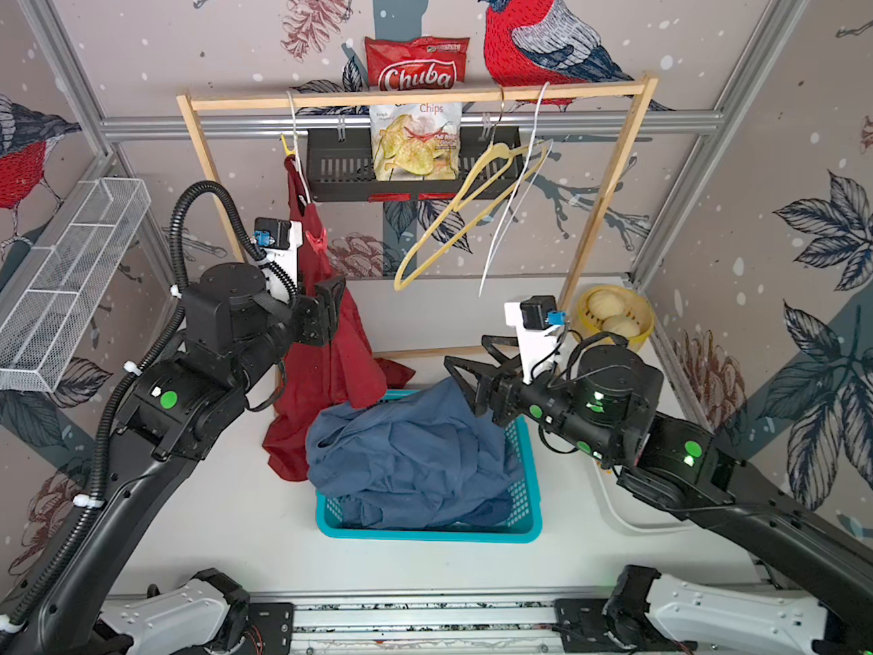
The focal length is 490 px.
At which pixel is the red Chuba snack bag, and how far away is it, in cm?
(415, 63), 86.5 cm
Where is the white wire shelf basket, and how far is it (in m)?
(29, 348), 0.710 m
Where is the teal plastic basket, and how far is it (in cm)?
(524, 521), 78.9 cm
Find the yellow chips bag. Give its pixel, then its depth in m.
(408, 142), 0.871 m
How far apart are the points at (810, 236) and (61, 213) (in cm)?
123.8
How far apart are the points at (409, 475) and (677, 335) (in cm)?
74.8
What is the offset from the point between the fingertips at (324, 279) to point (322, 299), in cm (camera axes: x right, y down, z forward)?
0.9, 3.1, -9.8
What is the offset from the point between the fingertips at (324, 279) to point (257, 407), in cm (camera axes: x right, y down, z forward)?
-6.1, 14.8, -9.9
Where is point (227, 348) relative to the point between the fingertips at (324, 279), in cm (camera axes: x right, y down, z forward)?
-6.5, 7.8, -19.1
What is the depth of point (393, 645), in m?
0.74
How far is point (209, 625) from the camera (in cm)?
61.7
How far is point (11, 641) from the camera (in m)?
0.36
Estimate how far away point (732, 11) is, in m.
0.83
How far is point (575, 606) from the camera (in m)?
0.76
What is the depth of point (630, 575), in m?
0.69
